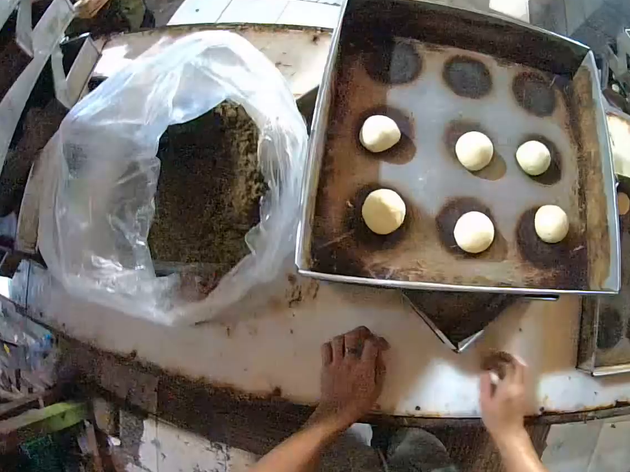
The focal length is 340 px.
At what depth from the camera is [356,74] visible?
1.529ft

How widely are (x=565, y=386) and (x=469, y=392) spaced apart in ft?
0.684

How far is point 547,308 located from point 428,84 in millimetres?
457

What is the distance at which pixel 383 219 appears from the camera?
0.393 meters

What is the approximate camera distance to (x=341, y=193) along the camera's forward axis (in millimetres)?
432

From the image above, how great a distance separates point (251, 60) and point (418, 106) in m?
0.257

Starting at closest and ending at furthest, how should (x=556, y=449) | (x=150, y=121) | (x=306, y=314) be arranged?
(x=150, y=121) < (x=306, y=314) < (x=556, y=449)

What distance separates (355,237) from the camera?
0.423m

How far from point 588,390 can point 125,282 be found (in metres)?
0.808

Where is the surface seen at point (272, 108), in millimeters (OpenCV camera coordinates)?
(-47, -124, 325)

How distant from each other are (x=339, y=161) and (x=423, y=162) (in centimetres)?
11.1

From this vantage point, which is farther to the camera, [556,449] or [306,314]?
[556,449]

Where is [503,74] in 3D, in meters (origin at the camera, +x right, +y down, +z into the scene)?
(0.285, -0.267, 0.445)

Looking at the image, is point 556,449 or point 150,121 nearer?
point 150,121

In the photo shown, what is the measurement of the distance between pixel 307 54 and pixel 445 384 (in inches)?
27.33

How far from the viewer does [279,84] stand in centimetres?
31.1

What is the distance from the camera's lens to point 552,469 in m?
1.178

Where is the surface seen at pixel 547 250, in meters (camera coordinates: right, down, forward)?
(0.318, 0.020, 0.395)

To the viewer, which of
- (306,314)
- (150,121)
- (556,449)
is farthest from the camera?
(556,449)

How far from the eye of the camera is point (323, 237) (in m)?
0.426

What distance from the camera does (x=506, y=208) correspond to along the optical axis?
0.409 meters

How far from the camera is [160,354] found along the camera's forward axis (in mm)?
575
